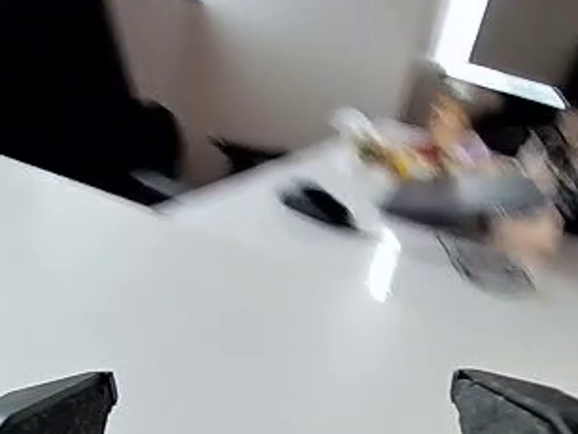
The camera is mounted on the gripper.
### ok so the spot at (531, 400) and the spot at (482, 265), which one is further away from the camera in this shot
The spot at (482, 265).

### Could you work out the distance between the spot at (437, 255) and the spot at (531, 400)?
Approximately 67.2cm.

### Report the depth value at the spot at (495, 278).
Approximately 70.0cm.

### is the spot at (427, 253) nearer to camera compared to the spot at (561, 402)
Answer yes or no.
No.

